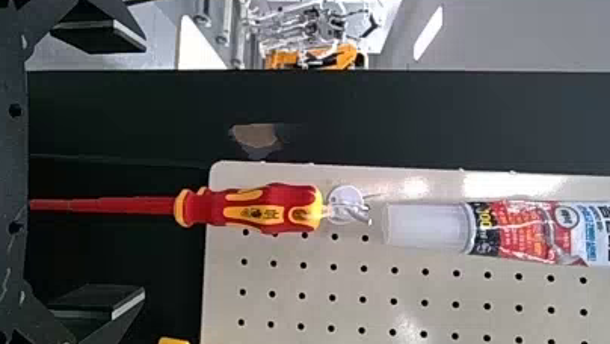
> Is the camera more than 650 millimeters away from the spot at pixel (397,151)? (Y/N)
N.
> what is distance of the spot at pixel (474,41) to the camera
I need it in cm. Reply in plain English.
The camera sees the spot at pixel (474,41) at a depth of 238.5 centimeters.
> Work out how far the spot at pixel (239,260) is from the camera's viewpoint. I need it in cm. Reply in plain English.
The spot at pixel (239,260) is at a depth of 31.6 centimeters.
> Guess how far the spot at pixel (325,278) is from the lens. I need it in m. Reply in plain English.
From where the picture was taken, the spot at pixel (325,278) is about 0.311 meters away.
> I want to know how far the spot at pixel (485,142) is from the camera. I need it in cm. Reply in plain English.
The spot at pixel (485,142) appears at a camera distance of 34.1 centimeters.
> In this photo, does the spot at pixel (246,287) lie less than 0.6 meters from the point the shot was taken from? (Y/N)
Y.
